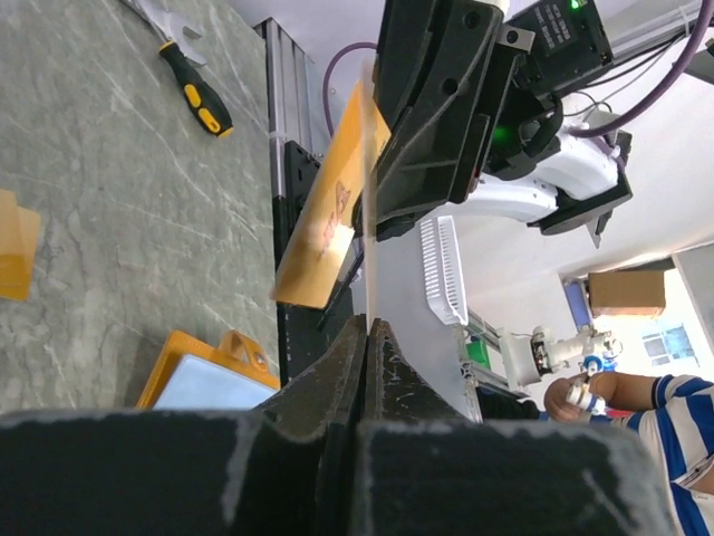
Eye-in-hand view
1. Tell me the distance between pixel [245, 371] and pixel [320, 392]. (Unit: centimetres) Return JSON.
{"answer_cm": 25.6}
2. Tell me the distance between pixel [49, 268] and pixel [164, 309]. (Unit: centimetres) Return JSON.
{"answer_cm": 7.7}
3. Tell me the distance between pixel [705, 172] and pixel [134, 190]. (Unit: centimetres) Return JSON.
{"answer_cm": 186.2}
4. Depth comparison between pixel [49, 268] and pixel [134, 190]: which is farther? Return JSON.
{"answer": "pixel [134, 190]"}
